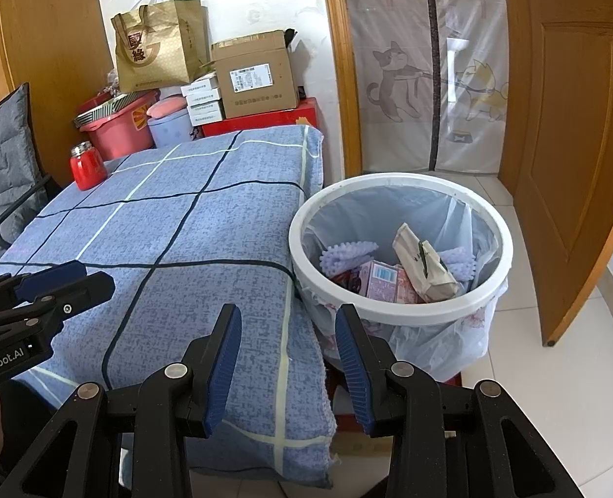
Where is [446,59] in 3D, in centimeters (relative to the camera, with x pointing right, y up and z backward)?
(64.8, 84.3, -105.5)

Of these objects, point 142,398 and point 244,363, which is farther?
point 244,363

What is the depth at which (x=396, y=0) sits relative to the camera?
3.010ft

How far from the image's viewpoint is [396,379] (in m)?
0.076

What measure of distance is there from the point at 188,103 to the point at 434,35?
1.077 meters

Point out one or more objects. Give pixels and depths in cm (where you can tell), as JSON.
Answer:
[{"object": "white round trash bin", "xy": [396, 309], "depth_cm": 22.6}, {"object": "red flask", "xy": [89, 167], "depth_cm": 53.5}, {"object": "grey padded chair", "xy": [2, 167]}, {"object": "pink carton", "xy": [379, 280], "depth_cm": 31.5}, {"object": "blue checked tablecloth", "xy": [190, 222], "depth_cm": 36.5}, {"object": "crumpled beige paper bag", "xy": [428, 263], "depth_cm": 30.2}]

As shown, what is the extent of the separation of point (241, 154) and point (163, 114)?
65.2 centimetres

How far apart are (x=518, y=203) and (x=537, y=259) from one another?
37.1 cm

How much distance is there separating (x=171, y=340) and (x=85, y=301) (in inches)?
4.00

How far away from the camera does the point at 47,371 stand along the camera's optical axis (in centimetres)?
21.1

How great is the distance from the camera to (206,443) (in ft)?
0.775

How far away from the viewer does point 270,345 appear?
0.224 m

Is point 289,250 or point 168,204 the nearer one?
point 289,250

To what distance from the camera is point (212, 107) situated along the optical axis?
2.941ft

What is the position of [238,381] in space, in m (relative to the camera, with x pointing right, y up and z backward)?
(-0.048, -0.098, -0.202)

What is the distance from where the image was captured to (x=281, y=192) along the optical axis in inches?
15.49

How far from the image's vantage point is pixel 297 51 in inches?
35.88

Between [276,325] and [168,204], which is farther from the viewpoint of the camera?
[168,204]
